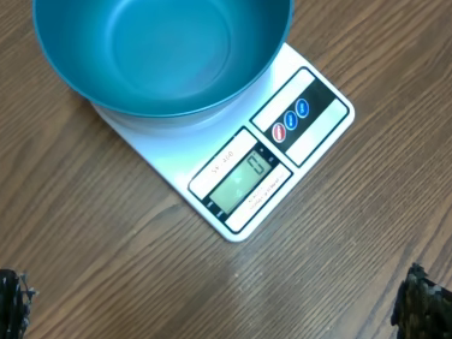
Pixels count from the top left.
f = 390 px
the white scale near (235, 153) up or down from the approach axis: down
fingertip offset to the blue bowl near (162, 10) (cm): left 4.1, then up 3.9, then forward 26.1
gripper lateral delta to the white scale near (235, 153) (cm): right 1.6
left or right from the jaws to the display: right
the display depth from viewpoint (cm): 30.5
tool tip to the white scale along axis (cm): 20.6
